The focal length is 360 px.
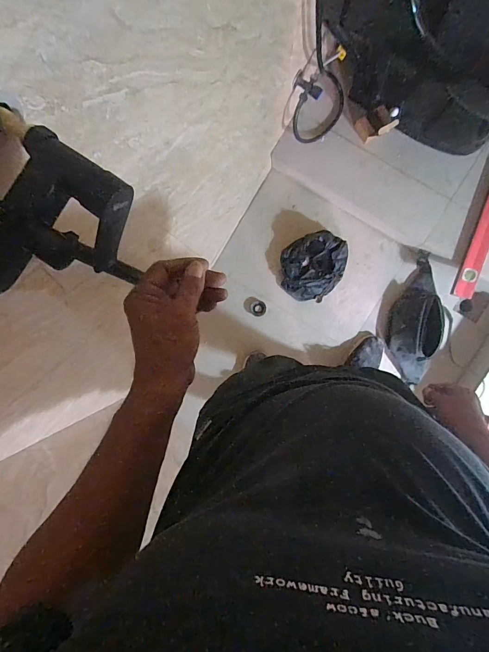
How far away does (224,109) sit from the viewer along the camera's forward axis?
73.8 centimetres

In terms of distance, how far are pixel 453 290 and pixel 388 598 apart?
1219 millimetres

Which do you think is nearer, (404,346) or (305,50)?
(305,50)

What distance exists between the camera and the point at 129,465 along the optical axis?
1.051ft

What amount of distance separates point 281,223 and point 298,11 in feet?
2.02

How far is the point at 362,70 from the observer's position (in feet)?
3.55

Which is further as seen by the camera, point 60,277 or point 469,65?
point 469,65

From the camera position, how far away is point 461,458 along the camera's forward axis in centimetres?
30.5

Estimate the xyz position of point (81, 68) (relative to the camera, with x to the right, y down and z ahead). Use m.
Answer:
(-0.178, -0.282, 0.392)

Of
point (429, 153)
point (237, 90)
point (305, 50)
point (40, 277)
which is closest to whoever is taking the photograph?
point (40, 277)

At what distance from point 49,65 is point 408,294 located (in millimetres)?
1213

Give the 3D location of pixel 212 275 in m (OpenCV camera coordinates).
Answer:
(-0.036, -0.056, 0.398)

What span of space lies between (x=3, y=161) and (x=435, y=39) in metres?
1.20

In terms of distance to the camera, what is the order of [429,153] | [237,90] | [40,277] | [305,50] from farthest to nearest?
[429,153]
[305,50]
[237,90]
[40,277]

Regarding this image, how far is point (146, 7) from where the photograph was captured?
423 mm

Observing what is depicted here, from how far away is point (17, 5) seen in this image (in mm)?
302

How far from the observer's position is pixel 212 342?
4.399 feet

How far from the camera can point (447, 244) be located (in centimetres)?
117.9

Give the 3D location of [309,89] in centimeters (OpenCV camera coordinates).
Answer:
(19.1, -69.4, 104.8)

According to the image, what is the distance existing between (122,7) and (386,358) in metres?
1.21

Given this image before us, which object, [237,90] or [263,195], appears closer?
[237,90]

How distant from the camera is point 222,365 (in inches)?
53.05

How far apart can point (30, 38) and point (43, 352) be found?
46.4 cm
